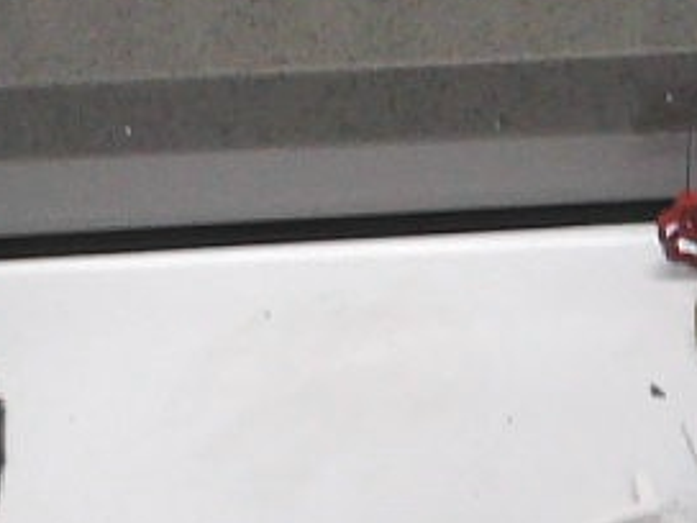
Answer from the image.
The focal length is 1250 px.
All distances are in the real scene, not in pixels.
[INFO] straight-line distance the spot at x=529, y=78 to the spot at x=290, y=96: 10.7 cm
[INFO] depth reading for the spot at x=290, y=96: 56.4 cm
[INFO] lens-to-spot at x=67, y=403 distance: 54.1 cm
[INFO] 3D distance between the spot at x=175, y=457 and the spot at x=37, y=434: 6.0 cm
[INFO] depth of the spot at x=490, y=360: 53.2 cm
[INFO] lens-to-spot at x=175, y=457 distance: 50.9 cm
